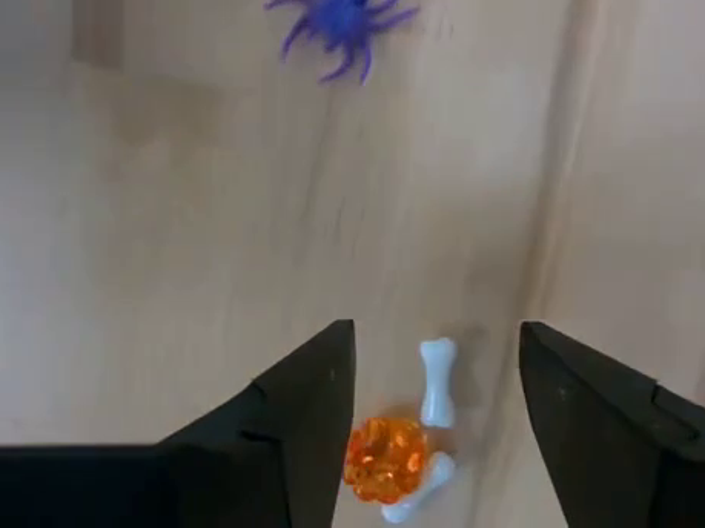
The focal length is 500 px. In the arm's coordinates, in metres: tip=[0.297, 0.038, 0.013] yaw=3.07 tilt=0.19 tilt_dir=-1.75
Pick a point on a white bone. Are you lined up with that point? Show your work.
White bone: at (436, 381)
Going straight down, the gripper lands at: (431, 314)
Gap right in the picture ≈ 0.002 m
Gap up in the picture ≈ -0.019 m
Picture right, in the arm's axes = (cos(yaw), sin(yaw)) = (cos(3.07), sin(3.07)) = (-0.997, 0.072)
Picture up, in the arm's axes = (-sin(yaw), cos(yaw)) = (-0.072, -0.997)
Move = gap right × picture right + gap up × picture up = 0.002 × (-0.997, 0.072) + (-0.019) × (-0.072, -0.997) = (-0.001, 0.019) m
New position = tip + move = (0.297, 0.038) + (-0.001, 0.019) = (0.296, 0.057) m
Length of the move = √((-0.001)² + 0.019²) = 0.019 m
Lined up (within 0.02 m)? 0.019 < 0.02, so yes
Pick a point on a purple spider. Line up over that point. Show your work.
Purple spider: at (346, 11)
Going straight down, the gripper lands at: (431, 314)
Gap right in the picture ≈ -0.020 m
Gap up in the picture ≈ 0.075 m
Picture right, in the arm's axes = (cos(yaw), sin(yaw)) = (cos(3.07), sin(3.07)) = (-0.997, 0.072)
Picture up, in the arm's axes = (-sin(yaw), cos(yaw)) = (-0.072, -0.997)
Move = gap right × picture right + gap up × picture up = -0.020 × (-0.997, 0.072) + 0.075 × (-0.072, -0.997) = (0.015, -0.076) m
New position = tip + move = (0.297, 0.038) + (0.015, -0.076) = (0.312, -0.038) m
Length of the move = √(0.015² + (-0.076)²) = 0.077 m
Already lined up (within 0.02 m)? 0.077 ≥ 0.02, so no
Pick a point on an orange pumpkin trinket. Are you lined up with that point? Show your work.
Orange pumpkin trinket: at (386, 455)
Going straight down, the gripper lands at: (431, 314)
Gap right in the picture ≈ -0.012 m
Gap up in the picture ≈ -0.038 m
Picture right, in the arm's axes = (cos(yaw), sin(yaw)) = (cos(3.07), sin(3.07)) = (-0.997, 0.072)
Picture up, in the arm's axes = (-sin(yaw), cos(yaw)) = (-0.072, -0.997)
Move = gap right × picture right + gap up × picture up = -0.012 × (-0.997, 0.072) + (-0.038) × (-0.072, -0.997) = (0.015, 0.037) m
New position = tip + move = (0.297, 0.038) + (0.015, 0.037) = (0.312, 0.075) m
Length of the move = √(0.015² + 0.037²) = 0.040 m
Lined up (within 0.02 m)? 0.040 ≥ 0.02, so no
